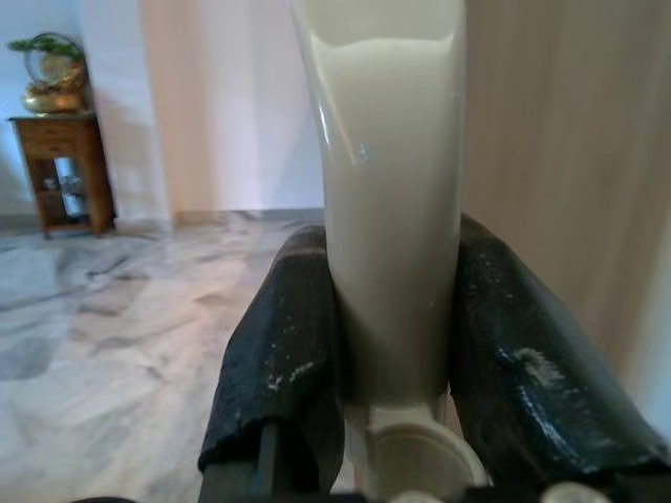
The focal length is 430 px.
Question: Need to know the nearer one: the spot at pixel (121, 418) or the spot at pixel (328, 271).
Answer: spot at pixel (328, 271)

Question: Need to know the nearer one: the spot at pixel (649, 325) or the spot at pixel (568, 482).
Answer: spot at pixel (568, 482)

Question: Need to know the nearer one: the spot at pixel (438, 267) or the spot at pixel (283, 469).
Answer: spot at pixel (438, 267)

Question: Does the gap between the lens and the spot at pixel (584, 474) exceed 10 cm? (yes/no)
Answer: no

Question: I need the actual distance from the spot at pixel (438, 267) to the spot at pixel (283, 469), not the on-screen one. Give it in centimetres.
Answer: 5

Question: what's the real distance the spot at pixel (121, 418) to the spot at pixel (328, 271)
Give it in centimetres.
Answer: 132

